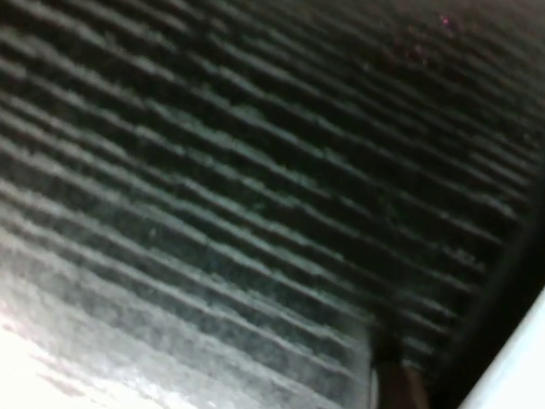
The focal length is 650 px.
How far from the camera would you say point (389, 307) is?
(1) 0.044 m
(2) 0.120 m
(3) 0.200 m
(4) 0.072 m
(2)
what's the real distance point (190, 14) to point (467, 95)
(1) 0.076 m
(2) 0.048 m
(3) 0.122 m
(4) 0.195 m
(2)
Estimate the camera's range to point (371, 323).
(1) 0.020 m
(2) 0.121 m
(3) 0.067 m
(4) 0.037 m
(2)
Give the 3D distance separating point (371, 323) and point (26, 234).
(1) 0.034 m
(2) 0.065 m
(2)
